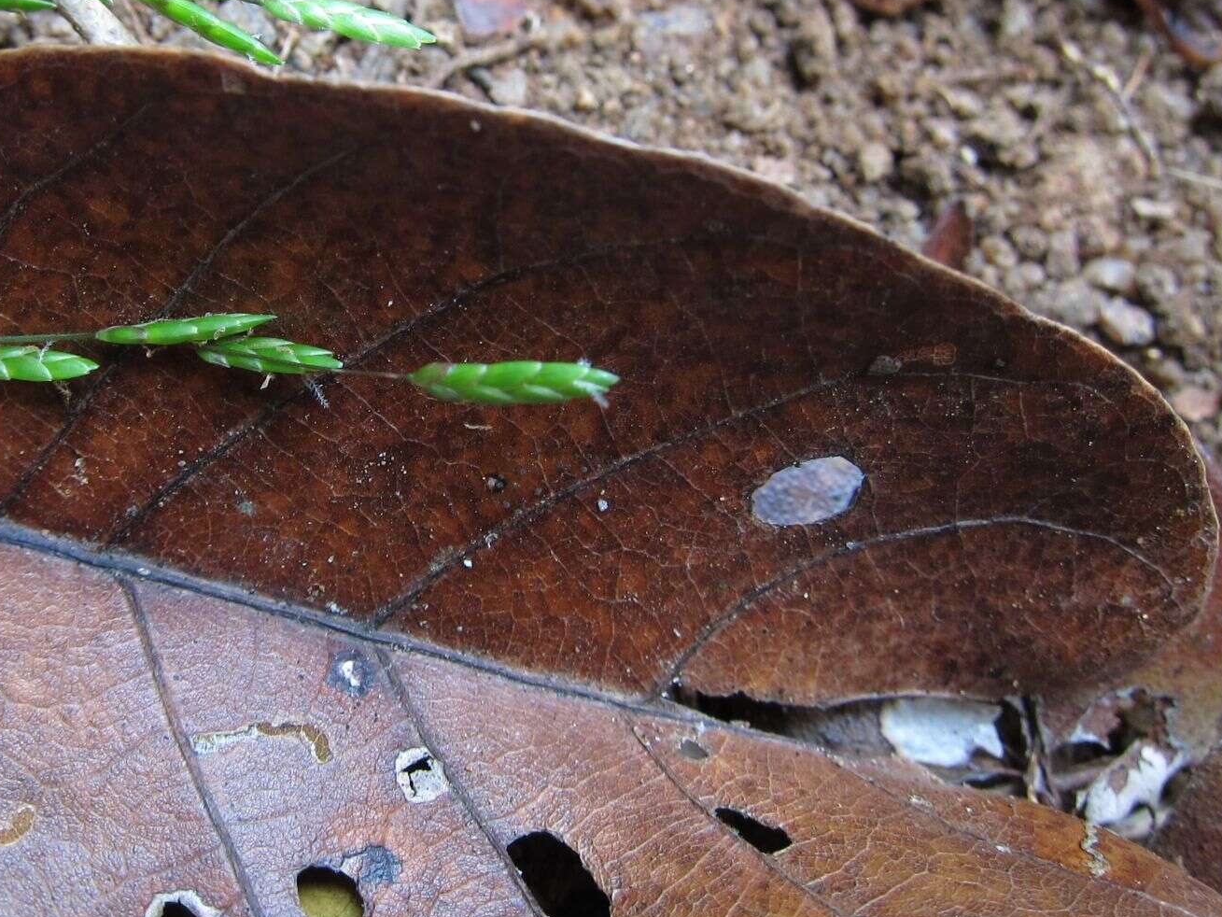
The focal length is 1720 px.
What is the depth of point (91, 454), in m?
0.119
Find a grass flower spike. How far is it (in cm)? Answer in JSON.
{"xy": [513, 382], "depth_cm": 10.8}
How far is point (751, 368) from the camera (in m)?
0.117
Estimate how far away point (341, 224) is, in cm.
11.3
